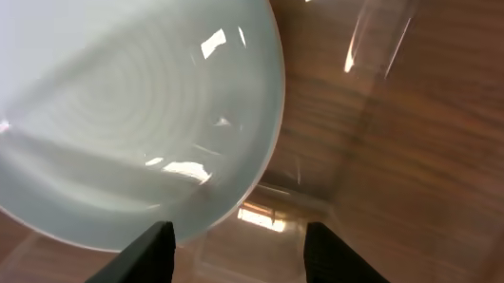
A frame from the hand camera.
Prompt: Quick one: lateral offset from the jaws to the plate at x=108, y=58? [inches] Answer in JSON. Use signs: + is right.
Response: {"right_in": -2.5}

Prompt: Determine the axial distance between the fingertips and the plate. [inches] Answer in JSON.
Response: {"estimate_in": 3.2}

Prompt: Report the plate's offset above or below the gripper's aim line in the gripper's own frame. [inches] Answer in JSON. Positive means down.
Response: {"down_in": -1.5}

